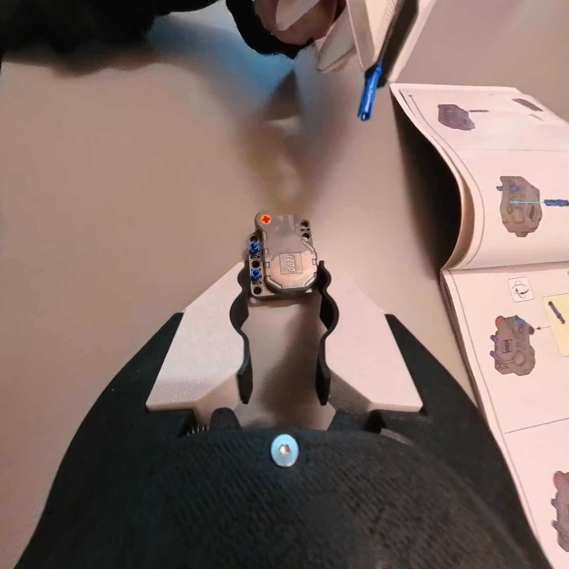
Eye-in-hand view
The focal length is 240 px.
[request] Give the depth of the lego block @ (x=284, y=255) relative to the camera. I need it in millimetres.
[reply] 134 mm
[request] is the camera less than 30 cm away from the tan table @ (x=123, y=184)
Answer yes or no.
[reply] Yes
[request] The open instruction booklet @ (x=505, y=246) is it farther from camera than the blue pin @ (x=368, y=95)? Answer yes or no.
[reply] Yes
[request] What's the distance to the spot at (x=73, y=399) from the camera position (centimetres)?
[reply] 12.7 cm
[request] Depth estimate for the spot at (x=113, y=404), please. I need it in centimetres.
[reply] 6.2 cm
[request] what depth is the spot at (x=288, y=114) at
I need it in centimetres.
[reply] 19.2 cm
